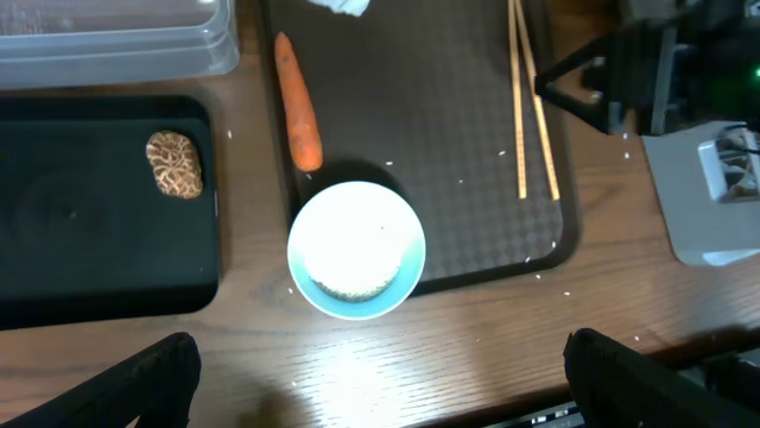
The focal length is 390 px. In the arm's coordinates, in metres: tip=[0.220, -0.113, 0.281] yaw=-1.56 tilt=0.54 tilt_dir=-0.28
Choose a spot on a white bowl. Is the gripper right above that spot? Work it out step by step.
White bowl: pixel (358, 251)
Where the gripper would land: (331, 266)
Error right in the picture ≈ 0.025 m
Error up in the picture ≈ 0.015 m
Picture right, in the arm's axes = (cos(yaw), sin(yaw)) = (cos(-1.56), sin(-1.56)) = (0.011, -1.000)
Picture up, in the arm's axes = (-sin(yaw), cos(yaw)) = (1.000, 0.011)
Move = error right * picture right + error up * picture up = 0.025 * (0.011, -1.000) + 0.015 * (1.000, 0.011) = (0.015, -0.025) m
Target = tip + move = (0.220, -0.113) + (0.015, -0.025) = (0.235, -0.138) m
Length of the move = sqrt(0.015^2 + (-0.025)^2) = 0.029 m
Lined up (within 0.02 m)? 0.029 >= 0.02, so no
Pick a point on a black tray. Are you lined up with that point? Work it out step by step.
Black tray: pixel (71, 251)
Where the gripper would land: (331, 266)
Error right in the picture ≈ -0.233 m
Error up in the picture ≈ 0.012 m
Picture right, in the arm's axes = (cos(yaw), sin(yaw)) = (cos(-1.56), sin(-1.56)) = (0.011, -1.000)
Picture up, in the arm's axes = (-sin(yaw), cos(yaw)) = (1.000, 0.011)
Move = error right * picture right + error up * picture up = -0.233 * (0.011, -1.000) + 0.012 * (1.000, 0.011) = (0.009, 0.233) m
Target = tip + move = (0.220, -0.113) + (0.009, 0.233) = (0.229, 0.120) m
Length of the move = sqrt(0.009^2 + 0.233^2) = 0.233 m
Lined up (within 0.02 m)? 0.233 >= 0.02, so no
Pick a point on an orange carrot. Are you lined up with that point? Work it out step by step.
Orange carrot: pixel (298, 119)
Where the gripper would land: (331, 266)
Error right in the picture ≈ -0.034 m
Error up in the picture ≈ 0.135 m
Picture right, in the arm's axes = (cos(yaw), sin(yaw)) = (cos(-1.56), sin(-1.56)) = (0.011, -1.000)
Picture up, in the arm's axes = (-sin(yaw), cos(yaw)) = (1.000, 0.011)
Move = error right * picture right + error up * picture up = -0.034 * (0.011, -1.000) + 0.135 * (1.000, 0.011) = (0.135, 0.035) m
Target = tip + move = (0.220, -0.113) + (0.135, 0.035) = (0.355, -0.078) m
Length of the move = sqrt(0.135^2 + 0.035^2) = 0.139 m
Lined up (within 0.02 m)? 0.139 >= 0.02, so no
